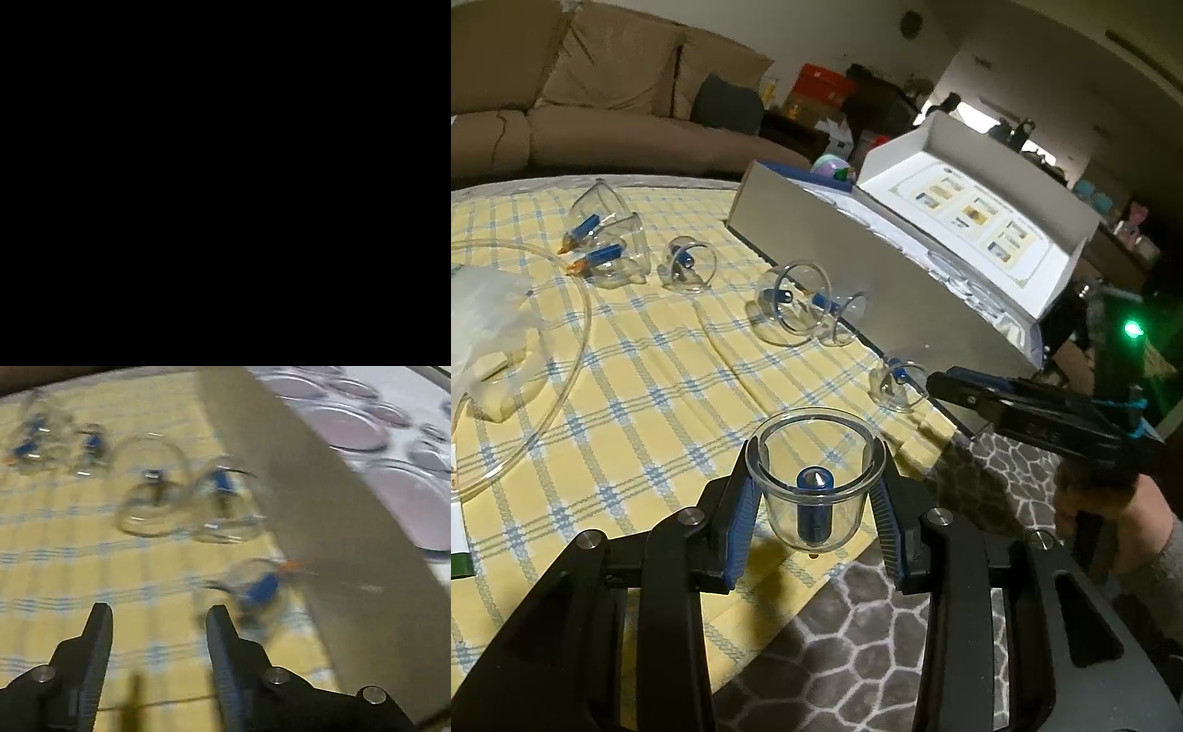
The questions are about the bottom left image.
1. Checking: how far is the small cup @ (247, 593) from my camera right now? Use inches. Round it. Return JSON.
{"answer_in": 8}
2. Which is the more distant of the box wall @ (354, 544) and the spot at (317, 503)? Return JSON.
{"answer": "spot at (317, 503)"}
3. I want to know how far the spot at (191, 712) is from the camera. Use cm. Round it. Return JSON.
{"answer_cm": 16}
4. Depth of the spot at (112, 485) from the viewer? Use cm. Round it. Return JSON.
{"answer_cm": 29}
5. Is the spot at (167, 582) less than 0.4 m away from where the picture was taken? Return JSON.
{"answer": true}
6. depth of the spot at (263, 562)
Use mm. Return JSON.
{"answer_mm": 234}
